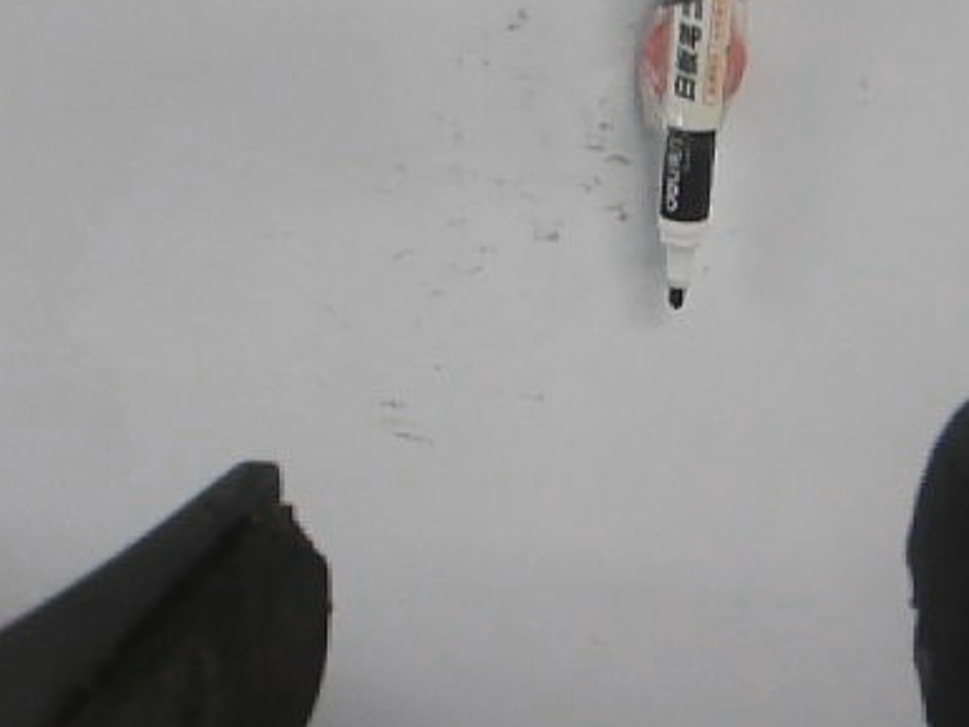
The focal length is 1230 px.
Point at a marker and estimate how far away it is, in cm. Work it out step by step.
Pixel: (695, 49)
Opposite edges: (642, 50), (741, 68)
Size in pixels = sqrt((741 - 642)^2 + (68 - 50)^2) = 101 px
True size ≈ 2.8 cm
Distance = focal length * true size / size in pixels = 1230 * 2.8 / 101 = 34.1 cm
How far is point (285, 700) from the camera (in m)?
0.103
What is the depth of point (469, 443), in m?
0.409
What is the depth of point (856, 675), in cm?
44.1
